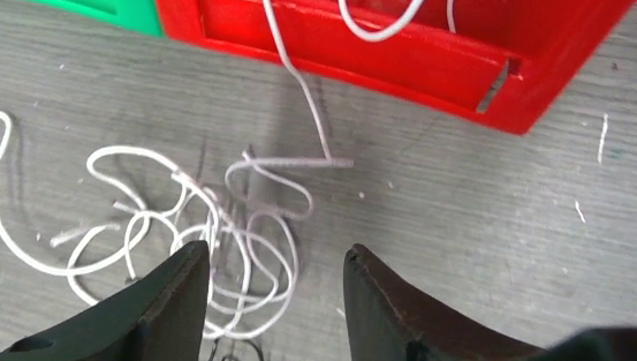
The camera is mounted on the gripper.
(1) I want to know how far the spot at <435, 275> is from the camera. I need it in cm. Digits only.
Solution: 19.4
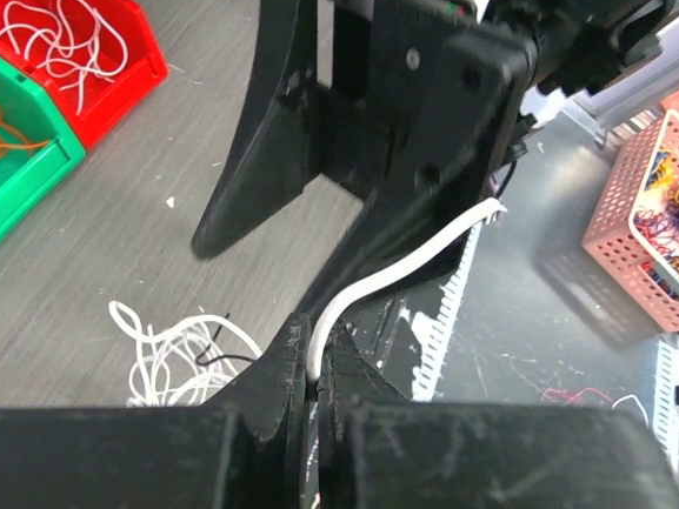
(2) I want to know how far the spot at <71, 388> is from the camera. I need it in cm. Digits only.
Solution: 38.8
